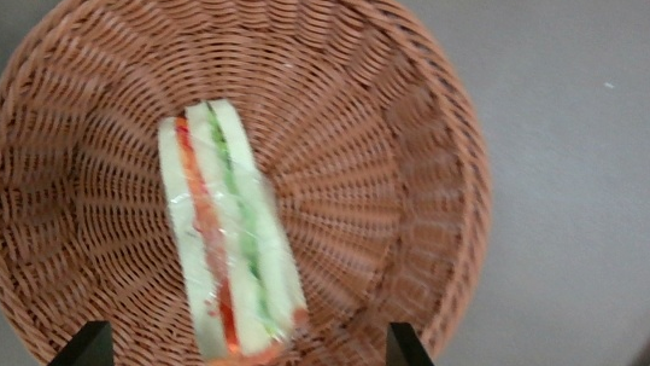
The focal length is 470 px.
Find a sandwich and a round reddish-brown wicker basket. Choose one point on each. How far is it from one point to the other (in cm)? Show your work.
Sandwich: at (240, 271), depth ~ 21.3 cm
Round reddish-brown wicker basket: at (347, 96), depth ~ 29.3 cm
Gap across the image ~ 11.1 cm
Depth gap = 29.3 - 21.3 = 8.0 cm
Straight-line distance = sqrt(gap across the image**2 + depth gap**2) = sqrt(11.1**2 + 8.0**2) = 13.7 cm
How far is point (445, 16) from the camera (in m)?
0.300
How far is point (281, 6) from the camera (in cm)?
26.8
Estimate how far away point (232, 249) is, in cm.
22.0
